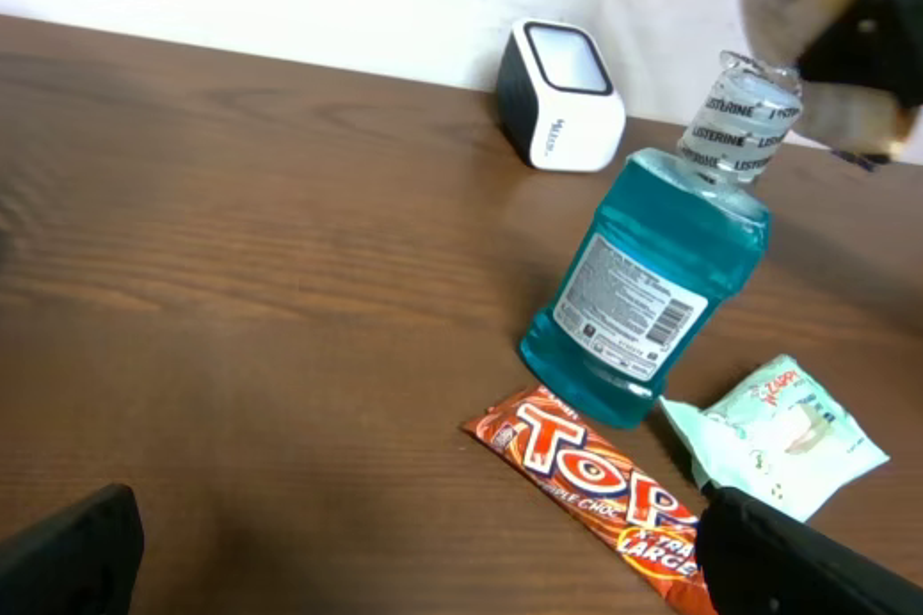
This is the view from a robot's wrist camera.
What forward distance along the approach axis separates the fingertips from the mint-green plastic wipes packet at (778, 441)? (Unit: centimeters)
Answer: Roughly 16.3 cm
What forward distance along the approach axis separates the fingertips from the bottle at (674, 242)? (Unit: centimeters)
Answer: Roughly 16.0 cm
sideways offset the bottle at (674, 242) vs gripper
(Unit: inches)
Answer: Right 4.3 in
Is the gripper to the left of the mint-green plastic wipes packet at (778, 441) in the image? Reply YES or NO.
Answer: YES
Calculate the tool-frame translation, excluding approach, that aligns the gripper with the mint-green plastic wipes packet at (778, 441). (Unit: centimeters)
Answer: Right 18.4 cm / down 11.3 cm
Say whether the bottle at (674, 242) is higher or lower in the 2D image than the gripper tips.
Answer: Higher
